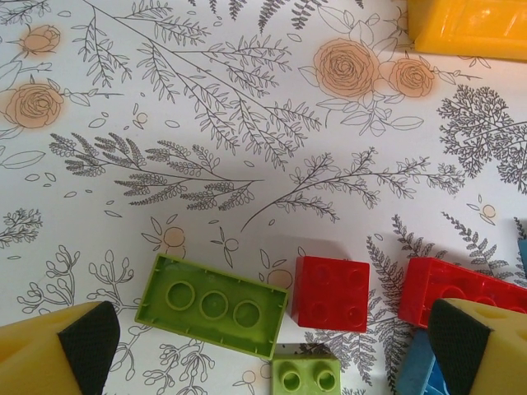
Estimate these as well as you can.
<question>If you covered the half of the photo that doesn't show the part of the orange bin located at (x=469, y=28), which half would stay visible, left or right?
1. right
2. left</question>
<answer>1</answer>
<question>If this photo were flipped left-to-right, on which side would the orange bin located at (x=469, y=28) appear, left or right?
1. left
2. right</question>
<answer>1</answer>
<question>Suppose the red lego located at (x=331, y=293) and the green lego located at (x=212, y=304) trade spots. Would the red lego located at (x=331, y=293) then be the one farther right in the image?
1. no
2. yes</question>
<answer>1</answer>
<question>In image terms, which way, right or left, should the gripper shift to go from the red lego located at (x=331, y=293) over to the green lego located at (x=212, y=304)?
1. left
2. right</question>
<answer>1</answer>
